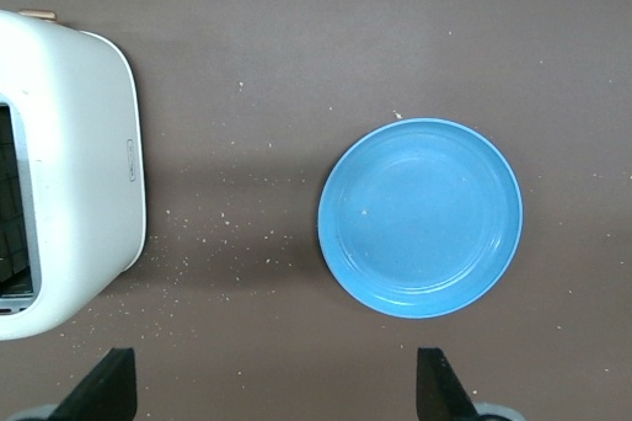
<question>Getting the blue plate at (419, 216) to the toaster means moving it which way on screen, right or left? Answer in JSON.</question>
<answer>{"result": "left"}</answer>
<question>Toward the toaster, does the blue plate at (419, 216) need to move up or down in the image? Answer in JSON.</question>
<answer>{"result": "up"}</answer>
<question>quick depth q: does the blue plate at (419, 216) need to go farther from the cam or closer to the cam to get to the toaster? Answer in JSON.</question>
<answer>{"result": "closer"}</answer>
